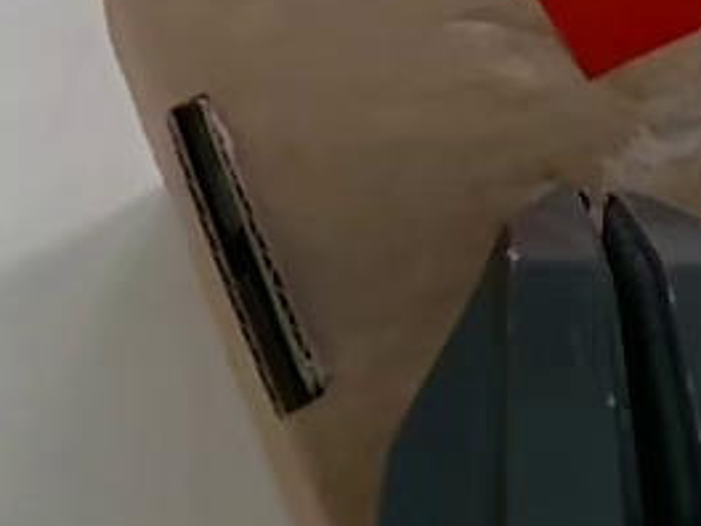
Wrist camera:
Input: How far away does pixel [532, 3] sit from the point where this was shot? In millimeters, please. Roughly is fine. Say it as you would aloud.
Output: one hundred sixteen millimetres
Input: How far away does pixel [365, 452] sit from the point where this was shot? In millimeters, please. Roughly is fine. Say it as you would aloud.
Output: ninety-six millimetres
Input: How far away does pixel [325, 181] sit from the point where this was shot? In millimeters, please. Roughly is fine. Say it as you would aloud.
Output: one hundred eight millimetres
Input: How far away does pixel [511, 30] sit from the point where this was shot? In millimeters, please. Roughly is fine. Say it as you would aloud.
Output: one hundred fifteen millimetres
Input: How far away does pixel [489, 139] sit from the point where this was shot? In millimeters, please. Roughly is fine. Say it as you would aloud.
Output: one hundred nine millimetres
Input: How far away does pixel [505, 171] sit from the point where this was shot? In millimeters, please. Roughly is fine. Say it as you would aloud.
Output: one hundred seven millimetres
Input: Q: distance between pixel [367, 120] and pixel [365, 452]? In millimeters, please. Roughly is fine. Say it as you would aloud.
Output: thirty-five millimetres
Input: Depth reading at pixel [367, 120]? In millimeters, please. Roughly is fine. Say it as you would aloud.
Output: one hundred ten millimetres
